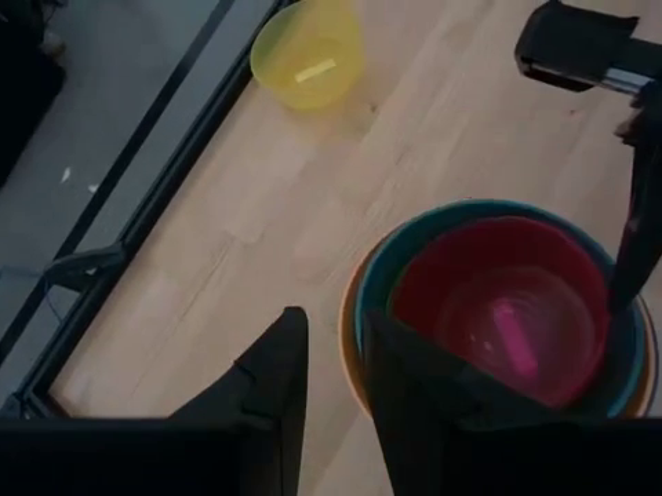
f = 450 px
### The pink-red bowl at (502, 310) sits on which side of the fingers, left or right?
Right

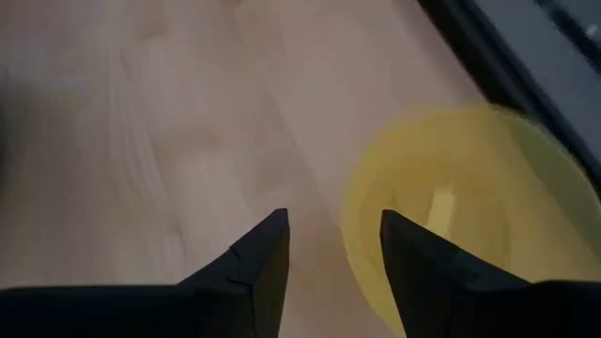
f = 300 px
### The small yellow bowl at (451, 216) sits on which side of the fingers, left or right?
Right

